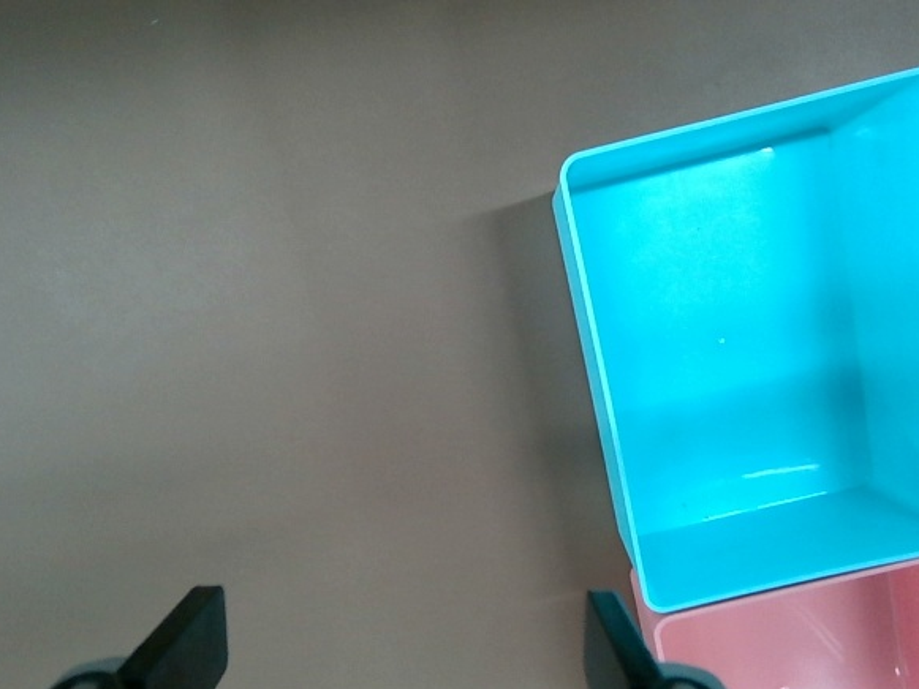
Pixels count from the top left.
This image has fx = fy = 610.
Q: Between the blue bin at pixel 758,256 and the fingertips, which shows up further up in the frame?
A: The blue bin at pixel 758,256.
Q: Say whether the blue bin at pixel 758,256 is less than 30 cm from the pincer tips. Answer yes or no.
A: No.
